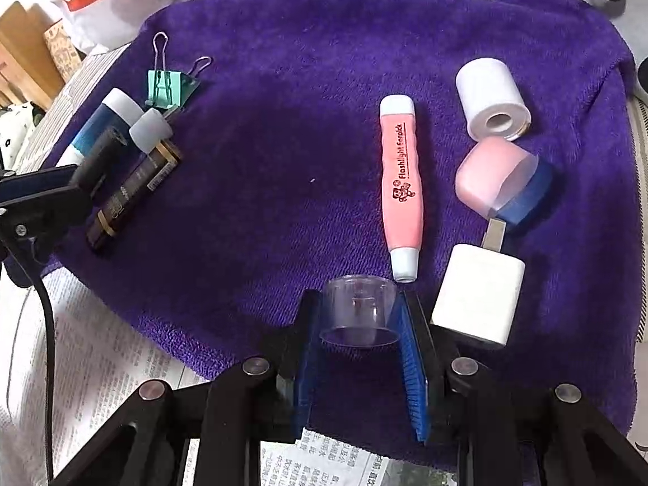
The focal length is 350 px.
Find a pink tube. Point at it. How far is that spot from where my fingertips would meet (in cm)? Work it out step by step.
Where the fingertips would meet: pixel (363, 308), depth ≈ 12.9 cm
Pink tube: pixel (401, 182), depth ≈ 13.6 cm
Forward = object depth - fingertip depth = 13.6 - 12.9 = 0.7 cm
Right of the fingertips ≈ 1.5 cm
Down from the fingertips ≈ -4.9 cm
Total distance = √(forward² + right² + down²) = √(0.7² + 1.5² + (-4.9)²) = 5.2 cm
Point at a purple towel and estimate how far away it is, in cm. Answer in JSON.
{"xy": [270, 208], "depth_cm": 15.5}
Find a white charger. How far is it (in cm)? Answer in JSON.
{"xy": [481, 281], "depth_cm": 10.1}
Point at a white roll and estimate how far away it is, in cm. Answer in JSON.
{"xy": [494, 109], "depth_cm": 13.2}
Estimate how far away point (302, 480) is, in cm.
10.6
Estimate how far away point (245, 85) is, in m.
0.20
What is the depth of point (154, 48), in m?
0.22
